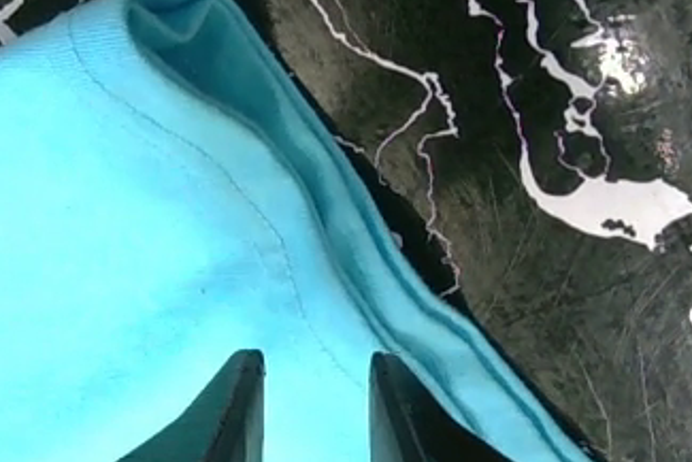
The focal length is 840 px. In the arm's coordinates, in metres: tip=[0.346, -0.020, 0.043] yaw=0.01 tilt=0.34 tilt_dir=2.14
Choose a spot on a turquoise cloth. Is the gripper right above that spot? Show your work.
Turquoise cloth: at (1, 284)
Where the gripper would land: (339, 285)
Error right in the picture ≈ -0.077 m
Error up in the picture ≈ -0.008 m
Picture right, in the arm's axes = (cos(yaw), sin(yaw)) = (cos(0.01), sin(0.01)) = (1.000, 0.010)
Picture up, in the arm's axes = (-sin(yaw), cos(yaw)) = (-0.010, 1.000)
Move = error right × picture right + error up × picture up = -0.077 × (1.000, 0.010) + (-0.008) × (-0.010, 1.000) = (-0.077, -0.009) m
New position = tip + move = (0.346, -0.020) + (-0.077, -0.009) = (0.269, -0.029) m
Distance to move = √((-0.077)² + (-0.009)²) = 0.078 m
Lined up (within 0.02 m)? 0.078 ≥ 0.02, so no
